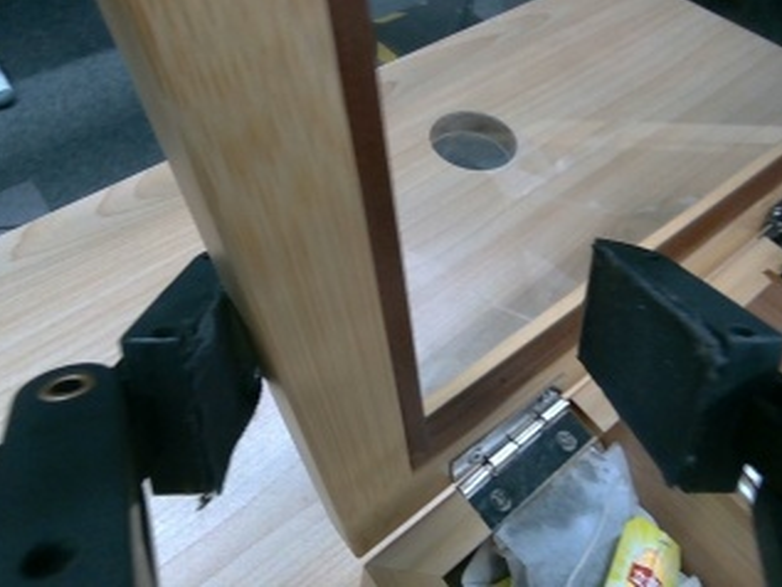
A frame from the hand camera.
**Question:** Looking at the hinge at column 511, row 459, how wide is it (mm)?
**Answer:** 18 mm.

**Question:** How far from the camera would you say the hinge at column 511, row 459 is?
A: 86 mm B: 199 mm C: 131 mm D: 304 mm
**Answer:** C

